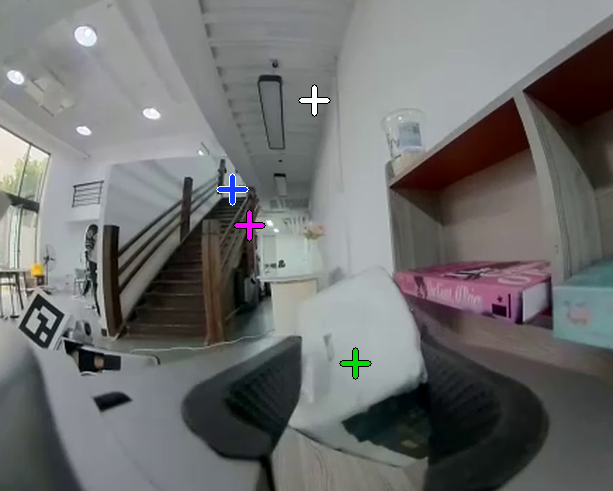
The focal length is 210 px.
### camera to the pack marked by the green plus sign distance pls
0.07 m

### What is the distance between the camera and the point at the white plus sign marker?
2.16 m

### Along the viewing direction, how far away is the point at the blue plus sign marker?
5.89 m

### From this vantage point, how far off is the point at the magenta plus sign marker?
4.30 m

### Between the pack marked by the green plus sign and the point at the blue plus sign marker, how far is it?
6.39 m

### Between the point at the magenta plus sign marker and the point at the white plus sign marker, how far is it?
2.75 m

